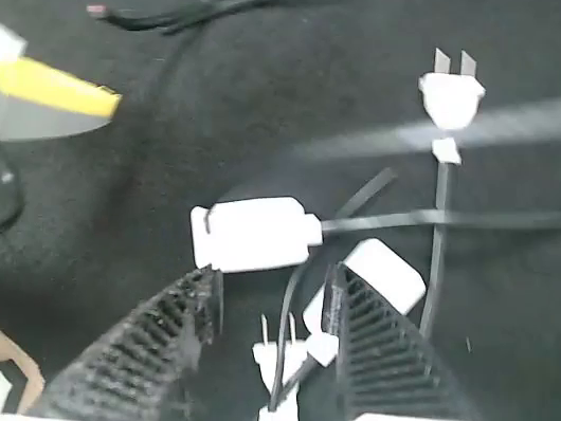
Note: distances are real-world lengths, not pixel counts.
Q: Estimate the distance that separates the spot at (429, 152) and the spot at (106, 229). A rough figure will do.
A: 159 mm
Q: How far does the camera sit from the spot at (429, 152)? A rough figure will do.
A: 235 mm
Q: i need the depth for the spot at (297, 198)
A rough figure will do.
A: 231 mm
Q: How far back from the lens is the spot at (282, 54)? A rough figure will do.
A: 242 mm
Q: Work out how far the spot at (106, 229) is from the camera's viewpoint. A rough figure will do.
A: 228 mm
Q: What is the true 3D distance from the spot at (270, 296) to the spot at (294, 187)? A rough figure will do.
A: 53 mm
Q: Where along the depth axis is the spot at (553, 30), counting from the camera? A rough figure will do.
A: 245 mm
